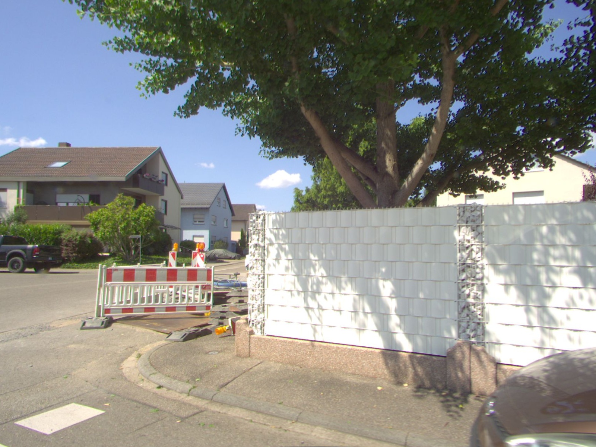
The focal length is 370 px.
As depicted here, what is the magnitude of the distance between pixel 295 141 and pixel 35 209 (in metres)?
33.5

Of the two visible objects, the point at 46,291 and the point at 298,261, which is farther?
the point at 46,291

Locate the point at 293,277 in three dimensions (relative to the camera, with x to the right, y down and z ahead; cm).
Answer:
(-5, 70, 487)

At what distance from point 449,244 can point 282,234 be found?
2142mm

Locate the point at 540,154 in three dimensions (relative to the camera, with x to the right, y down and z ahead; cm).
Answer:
(375, -102, 546)

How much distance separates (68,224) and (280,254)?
27013 millimetres

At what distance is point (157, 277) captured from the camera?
25.1 ft

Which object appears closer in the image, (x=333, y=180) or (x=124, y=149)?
(x=333, y=180)

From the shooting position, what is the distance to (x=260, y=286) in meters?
5.02

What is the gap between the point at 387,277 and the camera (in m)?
4.29

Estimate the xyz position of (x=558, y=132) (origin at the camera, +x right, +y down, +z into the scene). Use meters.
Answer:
(3.64, -1.22, 4.92)

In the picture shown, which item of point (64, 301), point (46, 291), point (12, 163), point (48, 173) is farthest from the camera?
point (12, 163)

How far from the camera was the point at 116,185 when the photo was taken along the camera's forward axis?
106 feet

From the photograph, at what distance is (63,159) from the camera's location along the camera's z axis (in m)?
34.7

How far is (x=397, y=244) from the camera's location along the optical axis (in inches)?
168

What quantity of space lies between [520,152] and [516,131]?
0.56 meters

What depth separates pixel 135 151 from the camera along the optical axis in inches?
1402

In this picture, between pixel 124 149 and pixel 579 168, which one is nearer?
pixel 579 168

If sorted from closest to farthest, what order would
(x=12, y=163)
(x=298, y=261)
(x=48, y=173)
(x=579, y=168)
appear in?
(x=298, y=261)
(x=579, y=168)
(x=48, y=173)
(x=12, y=163)

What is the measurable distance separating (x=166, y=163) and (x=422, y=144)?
3338 cm

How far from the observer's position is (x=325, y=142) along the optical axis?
4866 mm

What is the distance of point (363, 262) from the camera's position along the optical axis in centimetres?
445

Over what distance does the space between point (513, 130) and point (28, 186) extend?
37067 millimetres
